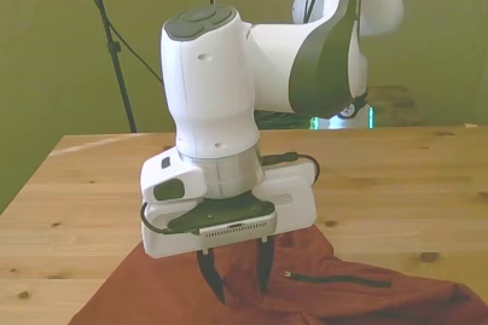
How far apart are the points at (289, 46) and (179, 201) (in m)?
0.194
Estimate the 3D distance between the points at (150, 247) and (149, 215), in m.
0.045
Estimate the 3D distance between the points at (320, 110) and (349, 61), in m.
0.057
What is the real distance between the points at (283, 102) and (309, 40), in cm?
6.9
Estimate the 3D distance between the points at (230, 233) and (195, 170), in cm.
10.2
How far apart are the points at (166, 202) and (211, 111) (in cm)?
11.6
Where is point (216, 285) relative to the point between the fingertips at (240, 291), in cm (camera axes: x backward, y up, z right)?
2.7, 1.5, -2.7
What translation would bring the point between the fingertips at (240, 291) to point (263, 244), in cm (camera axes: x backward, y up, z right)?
4.1, 6.7, 3.0
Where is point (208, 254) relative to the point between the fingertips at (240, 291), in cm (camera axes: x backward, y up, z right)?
5.2, 5.8, -3.4
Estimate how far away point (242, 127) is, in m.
0.457
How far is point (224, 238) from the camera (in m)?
0.532
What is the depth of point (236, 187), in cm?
47.6
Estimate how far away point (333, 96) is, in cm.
47.0
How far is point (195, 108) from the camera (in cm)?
43.1
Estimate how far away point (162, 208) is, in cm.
48.7
